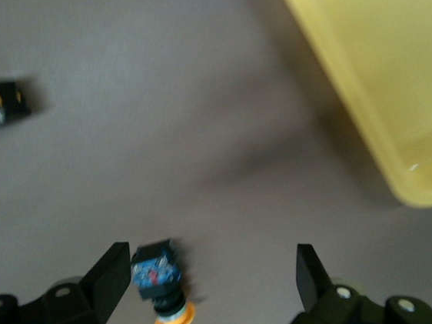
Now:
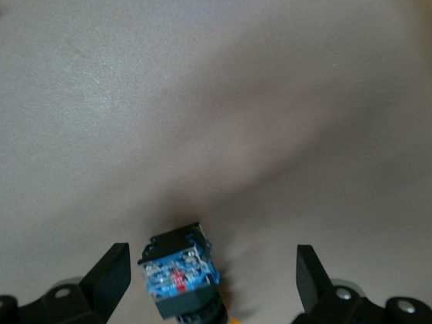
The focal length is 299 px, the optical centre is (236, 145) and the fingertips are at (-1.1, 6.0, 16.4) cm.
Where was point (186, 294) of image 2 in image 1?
[157, 286]
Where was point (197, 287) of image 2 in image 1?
[164, 283]
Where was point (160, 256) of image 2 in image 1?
[143, 260]
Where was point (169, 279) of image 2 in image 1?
[147, 276]
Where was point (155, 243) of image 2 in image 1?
[140, 252]
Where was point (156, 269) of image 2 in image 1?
[140, 269]
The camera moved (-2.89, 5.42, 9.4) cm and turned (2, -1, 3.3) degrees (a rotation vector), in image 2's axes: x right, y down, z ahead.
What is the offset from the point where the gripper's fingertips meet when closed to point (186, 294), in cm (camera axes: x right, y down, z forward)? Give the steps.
Same point in image 1: (157, 286)
Lens distortion: small
With the camera's turn undone = (157, 286) rotated by (-2, 1, -3.3) degrees = (170, 303)
Disparity in x = 170 - 186 = -16 px
Pixels from centre = 170 - 236 = -66 px
Depth = (focal length × move right - pixels from centre × move ahead) / disparity = (299 × (-2.89) - (-66) × 9.4) / (-16) = (-864.11 - (-620.4)) / (-16) = -243.71 / (-16) = 15.2 cm
Right of the camera = (x - centre x) × depth / focal length = (186 - 236) × 15.2 / 299 = -2.5 cm
Down from the camera = (y - centre y) × depth / focal length = (294 - 145) × 15.2 / 299 = 7.6 cm
Offset = (right, down, depth) - fingertips = (-2.5, 7.6, 15.2) - (-1.1, 6.0, 16.4) = (-1.4, 1.6, -1.2) cm
Between the fingers? maybe
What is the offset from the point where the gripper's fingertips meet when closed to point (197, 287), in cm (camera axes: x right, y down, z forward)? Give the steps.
Same point in image 1: (164, 283)
Lens distortion: small
With the camera's turn undone = (164, 283) rotated by (-2, 1, -3.3) degrees = (177, 299)
Disparity in x = 177 - 197 = -20 px
Pixels from centre = 177 - 236 = -59 px
Depth = (focal length × move right - pixels from centre × move ahead) / disparity = (299 × (-2.89) - (-59) × 9.4) / (-20) = (-864.11 - (-554.6)) / (-20) = -309.51 / (-20) = 15.5 cm
Right of the camera = (x - centre x) × depth / focal length = (197 - 236) × 15.5 / 299 = -2.0 cm
Down from the camera = (y - centre y) × depth / focal length = (287 - 145) × 15.5 / 299 = 7.4 cm
Offset = (right, down, depth) - fingertips = (-2.0, 7.4, 15.5) - (-1.1, 6.0, 16.4) = (-0.9, 1.4, -0.9) cm
Between the fingers? maybe
